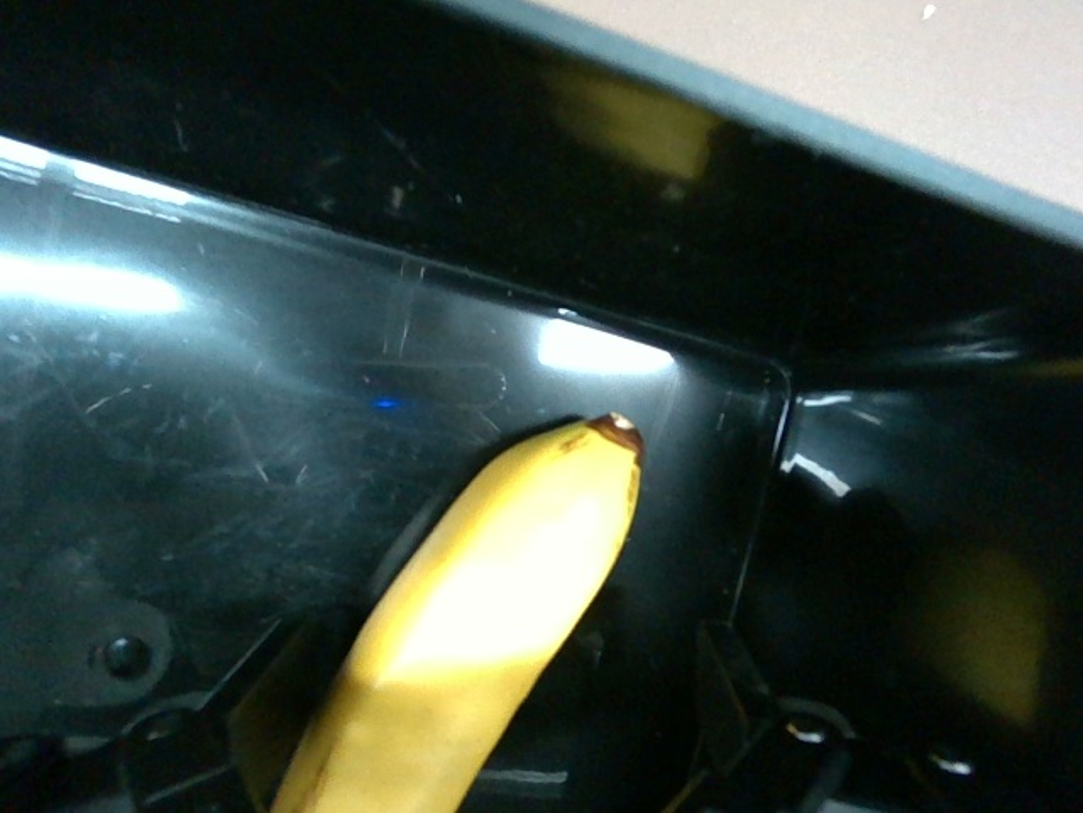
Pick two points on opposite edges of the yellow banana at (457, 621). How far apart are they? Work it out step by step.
Physical size ≈ 3.6 cm
Endpoints: (393, 579), (541, 675)
Size in pixels = √((541 - 393)² + (675 - 579)²) = 176 px
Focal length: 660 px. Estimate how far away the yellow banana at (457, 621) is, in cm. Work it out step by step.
Distance from the camera = focal length × physical size / size in pixels = 660 × 3.6 / 176 = 13.5 cm
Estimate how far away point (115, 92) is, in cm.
10.7
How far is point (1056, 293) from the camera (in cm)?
9.3
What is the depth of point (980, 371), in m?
0.12
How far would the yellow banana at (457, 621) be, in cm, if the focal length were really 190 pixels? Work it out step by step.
Distance from the camera = focal length × physical size / size in pixels = 190 × 3.6 / 176 = 3.9 cm
